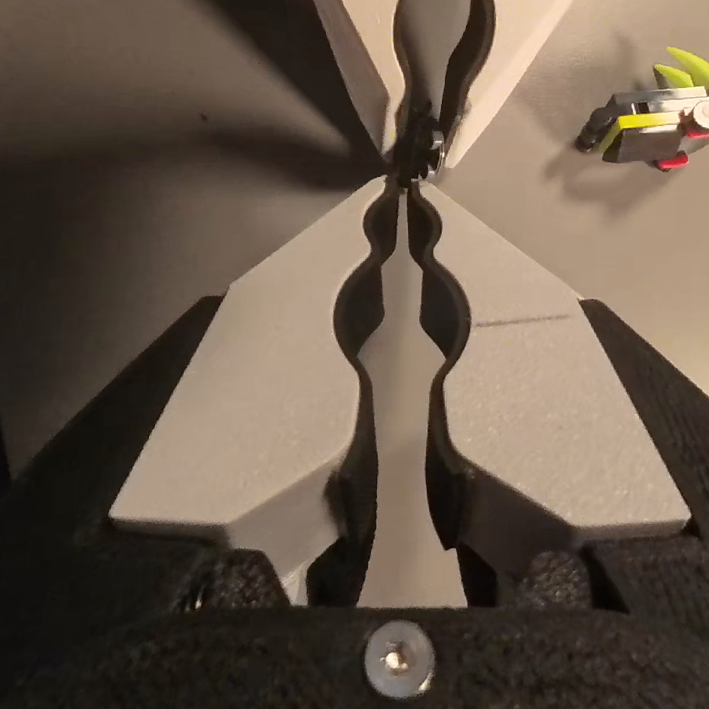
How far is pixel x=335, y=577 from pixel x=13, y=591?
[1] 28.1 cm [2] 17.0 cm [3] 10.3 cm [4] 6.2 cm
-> 3
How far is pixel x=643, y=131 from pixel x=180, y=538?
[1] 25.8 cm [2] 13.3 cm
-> 2
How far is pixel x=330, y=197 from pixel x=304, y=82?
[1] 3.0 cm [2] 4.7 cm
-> 1
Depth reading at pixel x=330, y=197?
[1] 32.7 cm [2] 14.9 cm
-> 2
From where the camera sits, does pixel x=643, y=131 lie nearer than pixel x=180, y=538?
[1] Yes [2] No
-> 2
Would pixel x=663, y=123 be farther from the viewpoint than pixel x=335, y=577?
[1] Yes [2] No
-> 2
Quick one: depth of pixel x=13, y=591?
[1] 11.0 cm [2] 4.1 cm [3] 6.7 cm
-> 3
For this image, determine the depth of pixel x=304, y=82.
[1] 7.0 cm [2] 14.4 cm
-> 2
